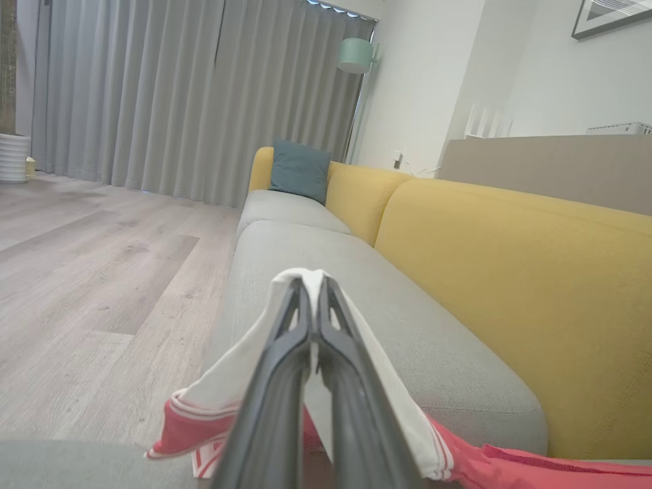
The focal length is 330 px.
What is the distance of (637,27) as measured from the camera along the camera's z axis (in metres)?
1.150

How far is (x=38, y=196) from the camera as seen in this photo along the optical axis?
7.327ft

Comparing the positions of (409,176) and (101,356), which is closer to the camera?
(101,356)

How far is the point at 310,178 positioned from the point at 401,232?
1437mm

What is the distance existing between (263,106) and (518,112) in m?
2.371

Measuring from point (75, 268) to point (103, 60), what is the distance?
2.567 meters

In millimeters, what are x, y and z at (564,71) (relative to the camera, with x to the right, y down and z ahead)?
(1005, -730, 1427)

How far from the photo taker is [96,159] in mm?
3106

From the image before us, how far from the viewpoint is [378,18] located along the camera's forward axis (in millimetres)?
3269

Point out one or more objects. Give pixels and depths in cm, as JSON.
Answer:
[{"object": "yellow backrest", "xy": [557, 272], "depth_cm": 64.6}]

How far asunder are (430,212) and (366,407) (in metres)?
1.143

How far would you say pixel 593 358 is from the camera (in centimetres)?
54.6

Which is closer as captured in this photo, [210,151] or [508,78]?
[508,78]

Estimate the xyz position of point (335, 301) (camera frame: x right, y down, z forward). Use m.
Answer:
(0.002, 0.016, 0.093)

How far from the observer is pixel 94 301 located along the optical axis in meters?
1.133

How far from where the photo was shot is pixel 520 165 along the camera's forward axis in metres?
1.215

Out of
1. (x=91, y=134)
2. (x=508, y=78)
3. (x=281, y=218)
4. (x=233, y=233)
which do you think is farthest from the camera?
(x=91, y=134)

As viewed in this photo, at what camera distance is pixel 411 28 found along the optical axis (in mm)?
2438
